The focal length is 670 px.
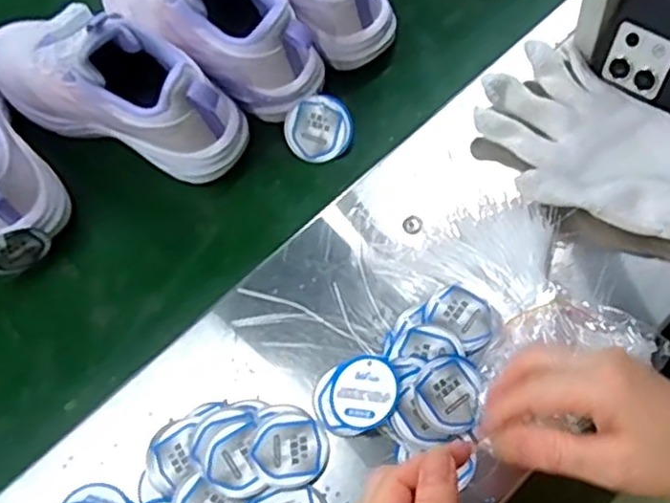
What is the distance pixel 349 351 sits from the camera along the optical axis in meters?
0.453

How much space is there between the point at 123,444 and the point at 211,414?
61mm

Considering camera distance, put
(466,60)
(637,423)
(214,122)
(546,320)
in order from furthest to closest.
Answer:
(466,60) > (214,122) > (546,320) > (637,423)

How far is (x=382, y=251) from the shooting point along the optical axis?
1.590 ft

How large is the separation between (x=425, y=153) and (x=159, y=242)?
21.8 cm

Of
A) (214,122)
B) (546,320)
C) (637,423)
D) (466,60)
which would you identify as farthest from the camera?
(466,60)

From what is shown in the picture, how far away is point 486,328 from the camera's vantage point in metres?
0.442

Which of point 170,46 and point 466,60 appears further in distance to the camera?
point 466,60

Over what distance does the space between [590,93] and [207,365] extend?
340mm

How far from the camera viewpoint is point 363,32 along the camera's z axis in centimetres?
55.6

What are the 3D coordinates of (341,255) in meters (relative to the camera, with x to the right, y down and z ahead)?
(0.008, 0.005, 0.491)

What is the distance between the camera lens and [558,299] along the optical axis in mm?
424

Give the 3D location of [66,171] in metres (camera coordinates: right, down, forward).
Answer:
(-0.212, -0.061, 0.604)

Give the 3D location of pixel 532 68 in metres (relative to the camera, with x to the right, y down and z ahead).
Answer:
(0.151, -0.137, 0.508)

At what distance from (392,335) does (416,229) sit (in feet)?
0.272

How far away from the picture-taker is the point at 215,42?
0.526 m

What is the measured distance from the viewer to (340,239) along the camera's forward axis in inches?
19.55

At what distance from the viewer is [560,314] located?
16.46 inches

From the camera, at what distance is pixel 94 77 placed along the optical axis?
1.667 feet

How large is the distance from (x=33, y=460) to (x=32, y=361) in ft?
0.248

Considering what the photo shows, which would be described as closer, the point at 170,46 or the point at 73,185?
the point at 170,46

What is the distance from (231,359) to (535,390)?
0.225m

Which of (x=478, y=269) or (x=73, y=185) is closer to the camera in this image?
(x=478, y=269)
